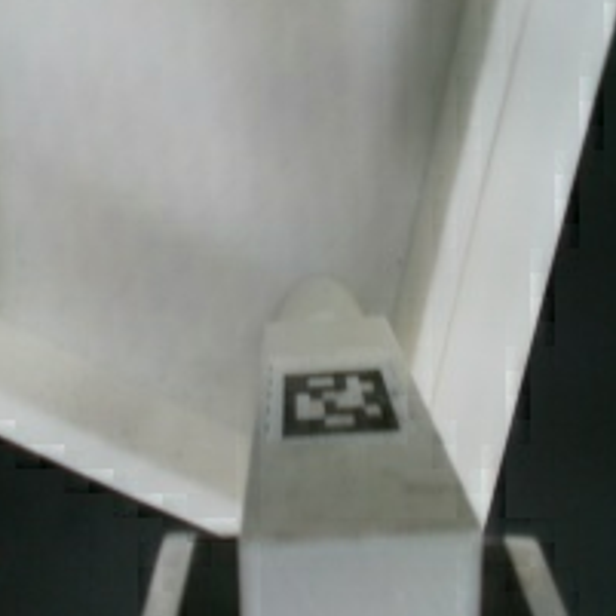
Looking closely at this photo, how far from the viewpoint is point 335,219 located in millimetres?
145

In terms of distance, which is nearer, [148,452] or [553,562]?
[148,452]

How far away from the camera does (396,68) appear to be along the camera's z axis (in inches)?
5.46

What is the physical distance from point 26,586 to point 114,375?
55 mm

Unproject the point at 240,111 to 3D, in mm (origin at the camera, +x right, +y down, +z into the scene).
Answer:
(-19, -32, 139)

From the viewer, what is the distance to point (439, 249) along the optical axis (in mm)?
121

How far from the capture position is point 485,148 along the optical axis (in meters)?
0.116

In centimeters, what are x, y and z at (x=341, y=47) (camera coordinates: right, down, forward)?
(1.0, -4.2, 13.8)

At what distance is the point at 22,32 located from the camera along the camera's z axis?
0.134 meters

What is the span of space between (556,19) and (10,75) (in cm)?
14.2

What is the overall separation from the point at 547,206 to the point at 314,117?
0.207 feet

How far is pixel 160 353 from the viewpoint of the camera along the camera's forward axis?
0.150m

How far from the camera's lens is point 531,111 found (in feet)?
0.377

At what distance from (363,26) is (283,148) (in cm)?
3.0

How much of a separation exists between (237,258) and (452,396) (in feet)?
0.216

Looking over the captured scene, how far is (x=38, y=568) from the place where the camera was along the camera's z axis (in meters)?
0.162

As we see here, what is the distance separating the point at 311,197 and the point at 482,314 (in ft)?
0.171

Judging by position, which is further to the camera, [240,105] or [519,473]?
[519,473]

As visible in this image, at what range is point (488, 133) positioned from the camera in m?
0.116

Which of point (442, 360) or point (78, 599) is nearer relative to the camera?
point (442, 360)

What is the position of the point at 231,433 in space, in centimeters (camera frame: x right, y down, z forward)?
(-2.4, 2.3, 15.4)
